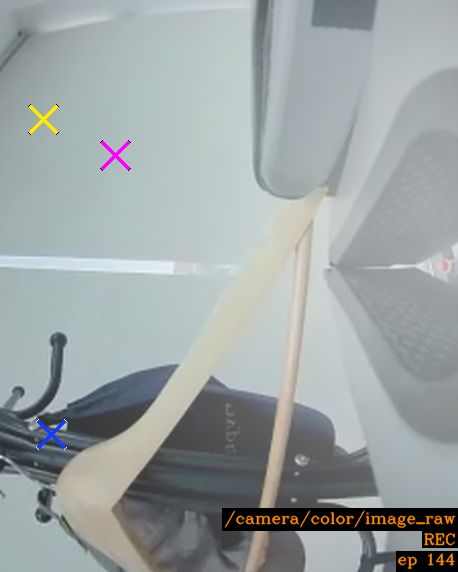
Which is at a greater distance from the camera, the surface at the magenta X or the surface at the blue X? the surface at the magenta X
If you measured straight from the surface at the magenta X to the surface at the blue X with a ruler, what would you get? about 0.986 m
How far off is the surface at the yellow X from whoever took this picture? about 1.075 m
